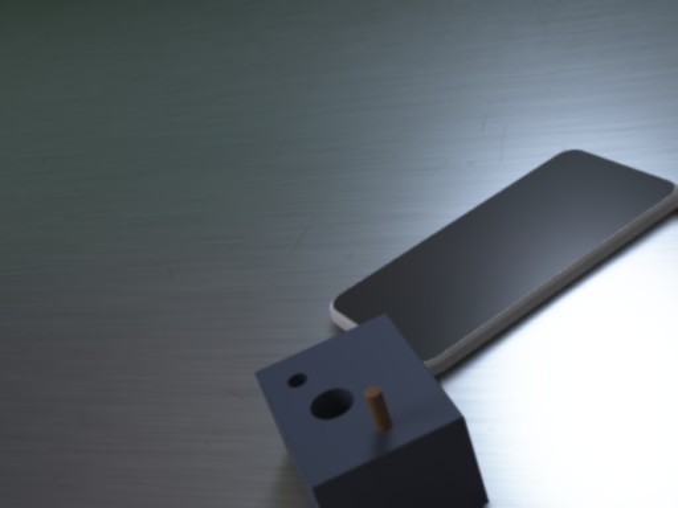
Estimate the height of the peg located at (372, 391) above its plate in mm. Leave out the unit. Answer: 16
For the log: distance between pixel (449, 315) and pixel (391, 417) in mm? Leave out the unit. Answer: 100
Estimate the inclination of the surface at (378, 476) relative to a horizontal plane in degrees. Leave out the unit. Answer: 90
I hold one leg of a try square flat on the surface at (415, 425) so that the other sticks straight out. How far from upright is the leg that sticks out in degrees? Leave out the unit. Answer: 0
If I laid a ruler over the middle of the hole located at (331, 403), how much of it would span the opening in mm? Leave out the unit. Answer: 16
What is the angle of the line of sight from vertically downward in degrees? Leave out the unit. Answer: 58
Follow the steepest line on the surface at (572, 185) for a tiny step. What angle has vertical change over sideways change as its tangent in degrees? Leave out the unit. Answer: 0
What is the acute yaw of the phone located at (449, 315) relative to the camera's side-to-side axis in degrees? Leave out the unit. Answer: 34
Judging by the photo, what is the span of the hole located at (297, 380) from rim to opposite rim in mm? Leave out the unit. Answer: 8
